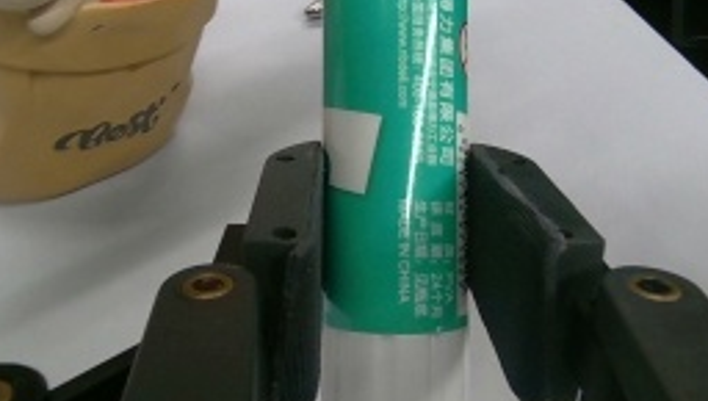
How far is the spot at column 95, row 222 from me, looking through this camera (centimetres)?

19.0 centimeters

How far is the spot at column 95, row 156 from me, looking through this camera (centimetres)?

17.7 centimeters

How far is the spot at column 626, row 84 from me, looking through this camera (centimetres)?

37.2 centimeters

